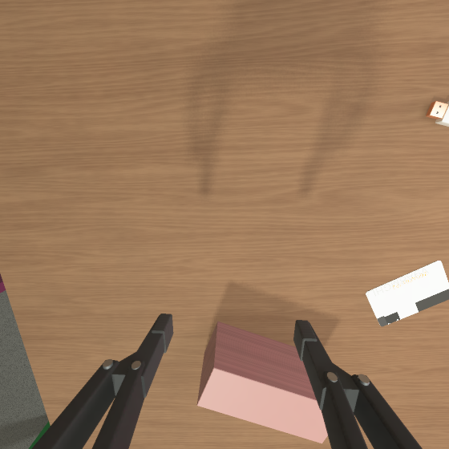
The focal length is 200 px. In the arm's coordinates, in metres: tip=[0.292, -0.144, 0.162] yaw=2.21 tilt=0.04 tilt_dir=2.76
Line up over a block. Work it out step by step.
Block: at (259, 383)
Spot straight below the gripper: (231, 267)
Gap right in the image ≈ 0.027 m
Gap up in the image ≈ -0.090 m
Image right, in the arm's axes = (cos(yaw), sin(yaw)) = (cos(2.21), sin(2.21)) = (-0.597, 0.803)
Image up, in the arm's axes = (-sin(yaw), cos(yaw)) = (-0.803, -0.597)
Move = gap right × image right + gap up × image up = 0.027 × (-0.597, 0.803) + (-0.090) × (-0.803, -0.597) = (0.056, 0.075) m
Goal = tip + move = (0.292, -0.144) + (0.056, 0.075) = (0.348, -0.069) m
Length of the move = √(0.056² + 0.075²) = 0.094 m
Lined up to begin with (within 0.02 m)? 0.094 ≥ 0.02, so no
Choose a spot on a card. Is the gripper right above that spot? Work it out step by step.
Card: at (409, 293)
Spot straight below the gripper: (231, 267)
Gap right in the image ≈ 0.206 m
Gap up in the image ≈ -0.028 m
Image right, in the arm's axes = (cos(yaw), sin(yaw)) = (cos(2.21), sin(2.21)) = (-0.597, 0.803)
Image up, in the arm's axes = (-sin(yaw), cos(yaw)) = (-0.803, -0.597)
Move = gap right × image right + gap up × image up = 0.206 × (-0.597, 0.803) + (-0.028) × (-0.803, -0.597) = (-0.100, 0.182) m
Goal = tip + move = (0.292, -0.144) + (-0.100, 0.182) = (0.192, 0.038) m
Length of the move = √((-0.100)² + 0.182²) = 0.208 m
Lined up (within 0.02 m)? 0.208 ≥ 0.02, so no
